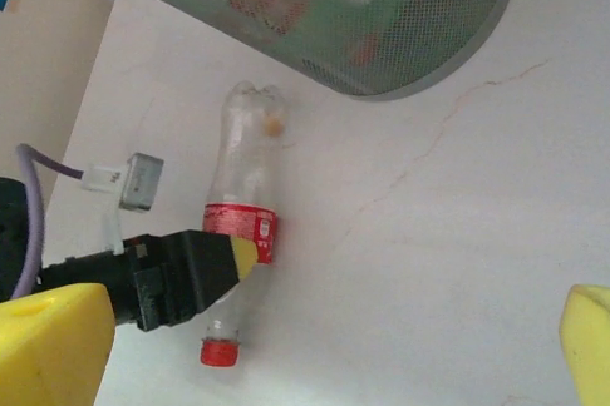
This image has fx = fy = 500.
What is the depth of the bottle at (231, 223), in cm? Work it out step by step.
Physical size ≈ 6.2 cm
Opposite edges: (203, 220), (275, 230)
Size in pixels = √((275 − 203)² + (230 − 220)²) = 73 px
Depth = focal length × physical size ÷ size in pixels = 500 × 6.2 ÷ 73 = 42.5 cm
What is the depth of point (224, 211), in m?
0.417
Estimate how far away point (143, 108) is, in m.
0.655
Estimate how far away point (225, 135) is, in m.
0.467
